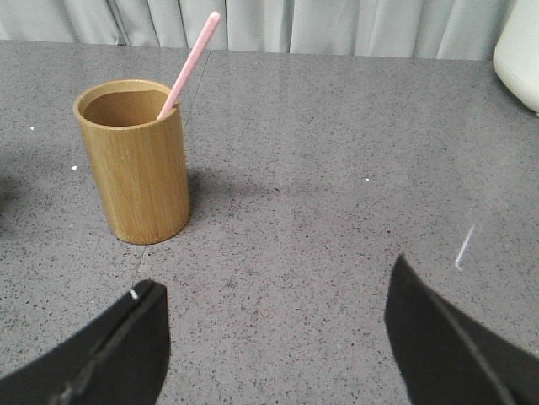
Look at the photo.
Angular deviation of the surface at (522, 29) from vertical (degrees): 1
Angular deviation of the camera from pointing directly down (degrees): 47
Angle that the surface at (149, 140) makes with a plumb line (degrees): 0
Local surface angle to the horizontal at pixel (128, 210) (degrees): 90
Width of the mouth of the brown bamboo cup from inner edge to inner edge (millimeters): 77
